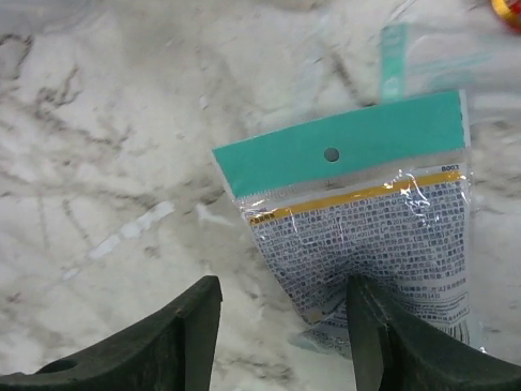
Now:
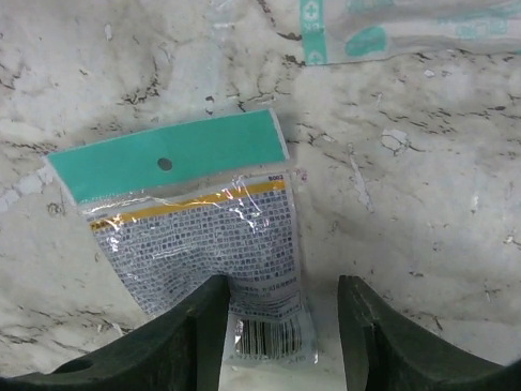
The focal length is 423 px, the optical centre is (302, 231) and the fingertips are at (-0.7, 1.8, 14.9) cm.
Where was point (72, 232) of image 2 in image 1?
[166, 272]
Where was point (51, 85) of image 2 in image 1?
[152, 146]
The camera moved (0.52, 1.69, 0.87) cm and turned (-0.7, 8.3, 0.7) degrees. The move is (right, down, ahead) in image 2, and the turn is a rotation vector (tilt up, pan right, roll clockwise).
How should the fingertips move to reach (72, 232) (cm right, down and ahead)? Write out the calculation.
Match in image 1: (166, 272)
Lens distortion: small
Without the rotation = (166, 272) rotated by (0.7, -8.3, -0.7) degrees = (95, 271)
Parallax in y = 271 - 232 = 39 px
Pixels from centre = 271 - 231 = 40 px
Depth = (focal length * move down - pixels from centre * move ahead) / parallax = (423 * 1.69 - 40 * 0.87) / 39 = (714.87 - 34.8) / 39 = 680.07 / 39 = 17.4 cm
Right of the camera ~ -9.6 cm
Down from the camera ~ 0.1 cm
From the fingertips = (right, down, depth) - fingertips = (-9.6, 0.1, 17.4) - (-0.7, 1.8, 14.9) = (-8.9, -1.7, 2.5) cm
If I closed now, would that point be between the fingertips? no
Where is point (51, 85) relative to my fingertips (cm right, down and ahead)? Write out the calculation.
Match in image 1: (152, 146)
Lens distortion: small
Without the rotation = (152, 146) rotated by (0.7, -8.3, -0.7) degrees = (77, 137)
Parallax in y = 137 - 85 = 52 px
Pixels from centre = 137 - 231 = -94 px
Depth = (focal length * move down - pixels from centre * move ahead) / parallax = (423 * 1.69 - (-94) * 0.87) / 52 = (714.87 - (-81.78)) / 52 = 796.65 / 52 = 15.3 cm
Right of the camera ~ -9.2 cm
Down from the camera ~ -5.4 cm
From the fingertips = (right, down, depth) - fingertips = (-9.2, -5.4, 15.3) - (-0.7, 1.8, 14.9) = (-8.5, -7.2, 0.4) cm
If I closed now, would that point be between the fingertips? no
